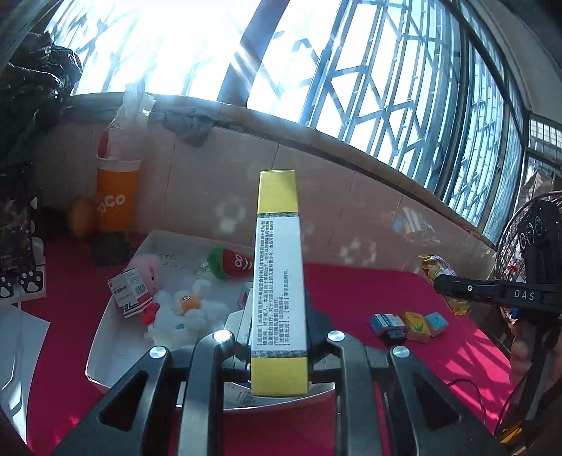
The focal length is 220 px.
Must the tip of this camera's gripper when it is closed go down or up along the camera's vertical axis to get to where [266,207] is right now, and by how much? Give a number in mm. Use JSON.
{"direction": "up", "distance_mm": 50}

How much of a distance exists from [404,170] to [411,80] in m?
0.433

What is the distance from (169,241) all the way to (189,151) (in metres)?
0.173

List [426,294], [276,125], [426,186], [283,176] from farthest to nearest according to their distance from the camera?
[426,186]
[426,294]
[276,125]
[283,176]

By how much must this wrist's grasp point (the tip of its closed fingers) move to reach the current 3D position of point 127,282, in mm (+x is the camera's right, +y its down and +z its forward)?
(-167, 16, 64)

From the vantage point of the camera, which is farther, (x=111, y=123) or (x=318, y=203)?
(x=318, y=203)

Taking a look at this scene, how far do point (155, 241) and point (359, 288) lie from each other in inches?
18.19

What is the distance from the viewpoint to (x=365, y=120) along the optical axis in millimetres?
657

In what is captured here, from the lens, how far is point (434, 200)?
26.32 inches

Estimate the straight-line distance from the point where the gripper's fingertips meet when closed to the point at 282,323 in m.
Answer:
0.053

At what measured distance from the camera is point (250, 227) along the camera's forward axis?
463mm

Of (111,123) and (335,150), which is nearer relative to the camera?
(111,123)

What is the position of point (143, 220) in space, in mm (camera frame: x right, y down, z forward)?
(-277, -35, 384)

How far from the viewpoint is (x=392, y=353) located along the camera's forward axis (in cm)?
6.5

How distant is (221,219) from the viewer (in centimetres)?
43.5

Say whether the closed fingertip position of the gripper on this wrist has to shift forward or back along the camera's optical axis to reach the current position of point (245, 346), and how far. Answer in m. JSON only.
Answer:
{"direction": "back", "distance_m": 0.055}

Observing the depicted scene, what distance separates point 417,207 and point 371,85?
1.578 ft

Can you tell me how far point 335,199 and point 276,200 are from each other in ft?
1.345

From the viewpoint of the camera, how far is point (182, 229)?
41.9 cm

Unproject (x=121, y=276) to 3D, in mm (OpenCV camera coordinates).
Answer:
(-175, 44, 193)

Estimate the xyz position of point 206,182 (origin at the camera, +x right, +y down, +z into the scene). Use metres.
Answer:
(-0.139, -0.107, 0.395)

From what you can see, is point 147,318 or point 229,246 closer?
point 147,318

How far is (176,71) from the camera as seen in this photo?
41.0 cm

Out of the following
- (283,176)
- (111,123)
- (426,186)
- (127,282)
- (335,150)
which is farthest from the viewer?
(426,186)

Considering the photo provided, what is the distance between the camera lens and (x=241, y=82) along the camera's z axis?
0.425 m

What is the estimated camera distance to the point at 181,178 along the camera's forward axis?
1.233 feet

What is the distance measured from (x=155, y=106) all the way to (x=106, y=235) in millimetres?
259
